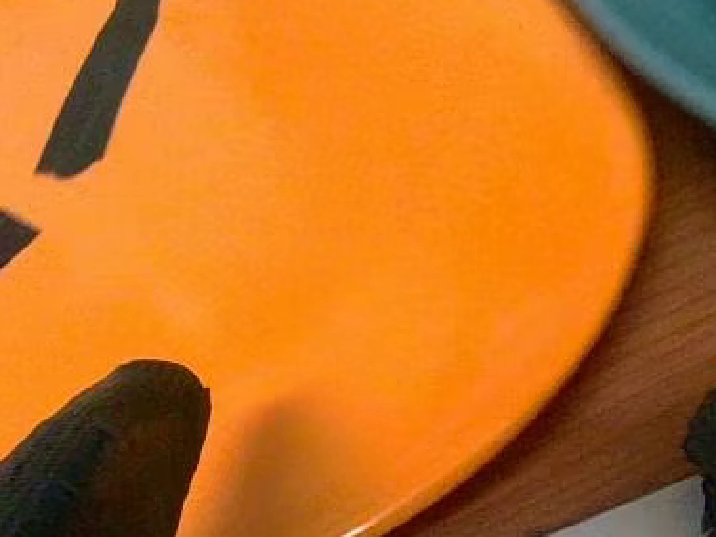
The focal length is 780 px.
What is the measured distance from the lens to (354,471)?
0.371 feet

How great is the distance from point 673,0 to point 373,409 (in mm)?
91

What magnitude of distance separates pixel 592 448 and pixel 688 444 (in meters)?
0.020

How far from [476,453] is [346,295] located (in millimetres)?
42

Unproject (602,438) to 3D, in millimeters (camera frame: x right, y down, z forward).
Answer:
(36, 25, 111)

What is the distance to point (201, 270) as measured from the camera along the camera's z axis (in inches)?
6.14

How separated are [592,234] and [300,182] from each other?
64 mm

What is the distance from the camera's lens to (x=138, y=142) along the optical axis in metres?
0.189

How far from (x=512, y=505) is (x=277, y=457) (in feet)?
0.122

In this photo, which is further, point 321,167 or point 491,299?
point 321,167

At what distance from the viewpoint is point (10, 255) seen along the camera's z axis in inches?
6.99

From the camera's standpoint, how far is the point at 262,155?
0.171 metres

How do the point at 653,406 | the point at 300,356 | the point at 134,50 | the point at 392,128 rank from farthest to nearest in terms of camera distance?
the point at 134,50 → the point at 392,128 → the point at 300,356 → the point at 653,406

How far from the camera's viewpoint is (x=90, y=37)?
0.738ft

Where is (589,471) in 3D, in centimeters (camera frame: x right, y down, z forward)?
(3.4, 3.0, 10.9)

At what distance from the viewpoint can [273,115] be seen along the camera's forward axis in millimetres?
179

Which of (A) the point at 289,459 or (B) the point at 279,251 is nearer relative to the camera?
(A) the point at 289,459

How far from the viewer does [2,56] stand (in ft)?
0.751

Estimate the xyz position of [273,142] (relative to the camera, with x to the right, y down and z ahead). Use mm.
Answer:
(-18, -28, 173)

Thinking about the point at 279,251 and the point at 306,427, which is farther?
the point at 279,251

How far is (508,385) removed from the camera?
0.369 feet

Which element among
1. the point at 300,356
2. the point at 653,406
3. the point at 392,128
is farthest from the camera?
the point at 392,128

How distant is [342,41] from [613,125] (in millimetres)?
76
